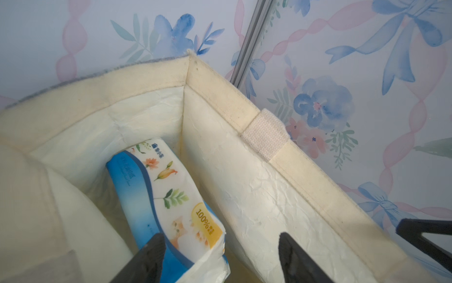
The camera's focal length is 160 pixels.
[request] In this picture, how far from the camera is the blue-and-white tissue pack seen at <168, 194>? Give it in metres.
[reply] The depth is 0.146 metres.
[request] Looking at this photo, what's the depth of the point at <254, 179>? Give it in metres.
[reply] 0.174 metres from the camera.
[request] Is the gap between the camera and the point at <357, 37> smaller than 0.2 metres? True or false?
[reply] false
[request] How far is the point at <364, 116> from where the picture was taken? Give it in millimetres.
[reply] I'd say 405 millimetres.
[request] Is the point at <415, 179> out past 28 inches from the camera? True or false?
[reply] false
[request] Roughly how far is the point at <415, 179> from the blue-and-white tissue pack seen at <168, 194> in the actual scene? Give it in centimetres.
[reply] I'd say 53.8 centimetres.
